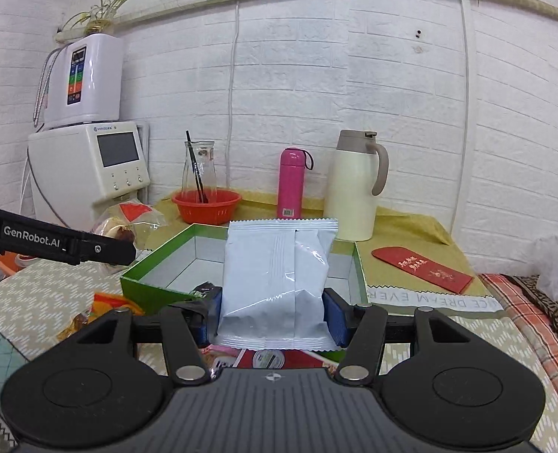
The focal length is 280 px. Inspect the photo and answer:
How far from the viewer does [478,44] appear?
0.510 m

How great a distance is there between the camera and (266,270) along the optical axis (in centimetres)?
14.3

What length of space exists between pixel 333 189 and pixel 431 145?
0.309 m

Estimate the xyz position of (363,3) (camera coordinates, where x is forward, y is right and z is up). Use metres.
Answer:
(0.563, 0.238, 0.619)

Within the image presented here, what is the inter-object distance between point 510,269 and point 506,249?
0.079m

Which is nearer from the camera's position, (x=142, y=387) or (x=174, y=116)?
(x=142, y=387)

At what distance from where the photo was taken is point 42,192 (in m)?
0.695

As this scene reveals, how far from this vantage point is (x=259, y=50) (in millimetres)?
669

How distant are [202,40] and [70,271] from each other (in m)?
0.727

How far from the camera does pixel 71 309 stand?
0.299 metres

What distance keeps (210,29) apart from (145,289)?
77.8 cm

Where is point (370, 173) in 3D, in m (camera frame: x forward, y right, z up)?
(0.604, 0.207, 0.119)

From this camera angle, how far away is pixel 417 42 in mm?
568

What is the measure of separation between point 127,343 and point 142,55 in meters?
0.999

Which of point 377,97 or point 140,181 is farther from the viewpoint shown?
point 140,181

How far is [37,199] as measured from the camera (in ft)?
2.337

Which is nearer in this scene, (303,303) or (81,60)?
(303,303)

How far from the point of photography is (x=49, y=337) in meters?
0.236

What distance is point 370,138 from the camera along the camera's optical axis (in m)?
0.588

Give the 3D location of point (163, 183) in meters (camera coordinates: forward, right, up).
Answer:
(0.851, -0.377, 0.141)

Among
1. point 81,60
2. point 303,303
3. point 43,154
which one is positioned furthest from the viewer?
point 43,154

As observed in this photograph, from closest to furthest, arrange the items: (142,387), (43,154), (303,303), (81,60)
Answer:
(142,387) → (303,303) → (81,60) → (43,154)

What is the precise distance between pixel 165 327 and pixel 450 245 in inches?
29.70
